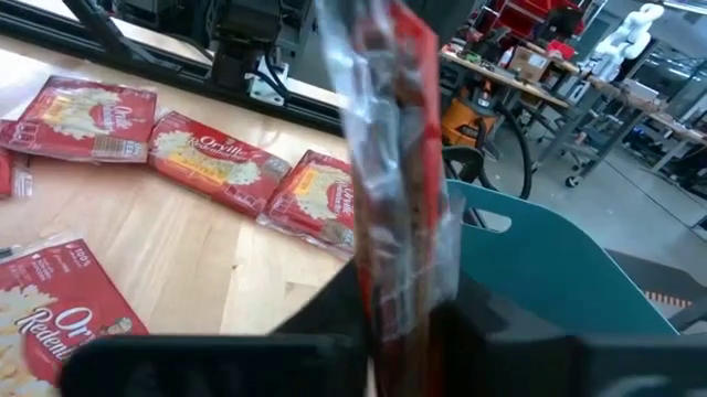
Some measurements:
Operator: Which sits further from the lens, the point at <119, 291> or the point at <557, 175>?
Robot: the point at <557, 175>
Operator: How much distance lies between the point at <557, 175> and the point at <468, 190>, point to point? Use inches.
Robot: 144.6 inches
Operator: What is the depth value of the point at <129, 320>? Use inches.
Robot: 8.7 inches
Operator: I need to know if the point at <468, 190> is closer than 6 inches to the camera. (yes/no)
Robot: no
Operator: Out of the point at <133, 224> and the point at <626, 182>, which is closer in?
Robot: the point at <133, 224>
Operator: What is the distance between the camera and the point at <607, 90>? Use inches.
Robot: 112.8 inches
